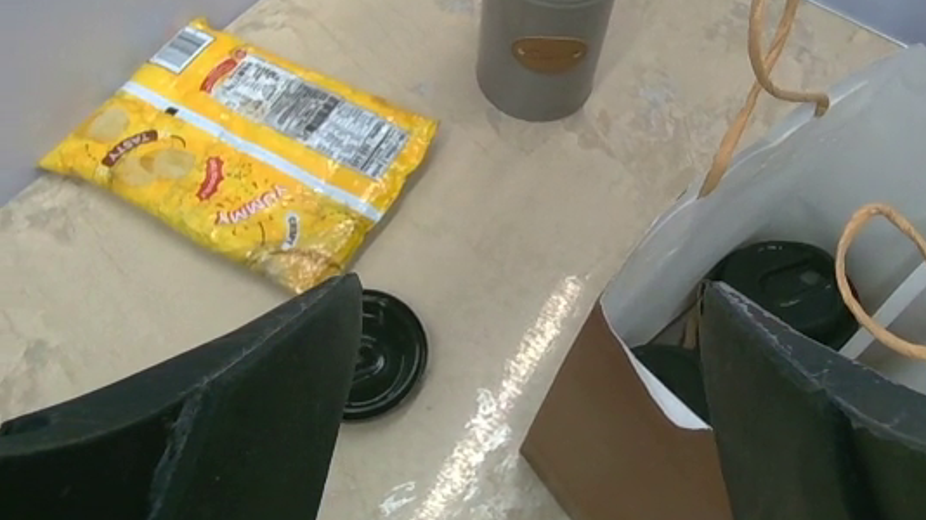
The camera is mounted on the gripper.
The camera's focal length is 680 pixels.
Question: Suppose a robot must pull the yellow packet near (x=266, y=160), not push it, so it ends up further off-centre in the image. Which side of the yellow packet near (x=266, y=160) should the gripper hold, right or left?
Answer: left

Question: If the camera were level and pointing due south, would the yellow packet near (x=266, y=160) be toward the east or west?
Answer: east

